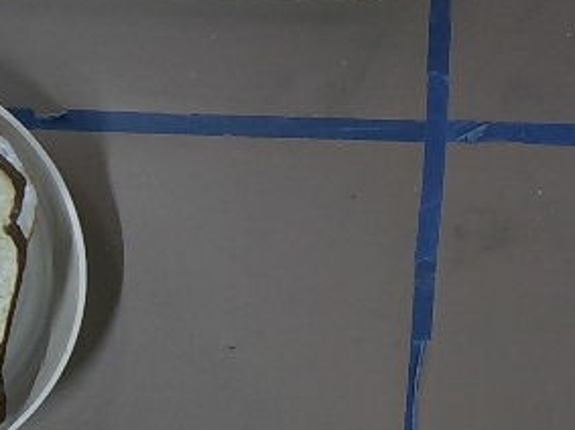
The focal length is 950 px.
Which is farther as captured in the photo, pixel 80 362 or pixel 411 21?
pixel 80 362

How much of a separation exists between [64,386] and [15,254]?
79 mm

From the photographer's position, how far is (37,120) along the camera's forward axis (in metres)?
0.45

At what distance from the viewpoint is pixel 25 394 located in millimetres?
456

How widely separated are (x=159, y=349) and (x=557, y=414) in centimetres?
19.9

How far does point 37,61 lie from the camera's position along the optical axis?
450mm

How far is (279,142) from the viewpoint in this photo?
450 mm

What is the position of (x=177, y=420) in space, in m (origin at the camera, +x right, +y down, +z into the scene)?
(-0.055, 0.104, 0.471)

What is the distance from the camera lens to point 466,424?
46.4 cm

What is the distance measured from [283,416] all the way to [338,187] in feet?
0.39

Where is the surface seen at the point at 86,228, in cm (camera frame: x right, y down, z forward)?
(-9.8, 0.7, 46.0)

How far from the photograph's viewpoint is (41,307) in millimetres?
462

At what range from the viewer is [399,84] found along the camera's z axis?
44.3 cm

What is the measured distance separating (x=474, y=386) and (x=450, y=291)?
50mm

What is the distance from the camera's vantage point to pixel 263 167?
17.77 inches

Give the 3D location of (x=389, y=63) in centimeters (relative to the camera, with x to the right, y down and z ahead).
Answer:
(4.7, -7.0, 44.2)

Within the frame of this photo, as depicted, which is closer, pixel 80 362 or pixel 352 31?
pixel 352 31

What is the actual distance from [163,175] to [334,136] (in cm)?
8.4

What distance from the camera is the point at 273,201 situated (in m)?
0.45

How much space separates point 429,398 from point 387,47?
171 mm
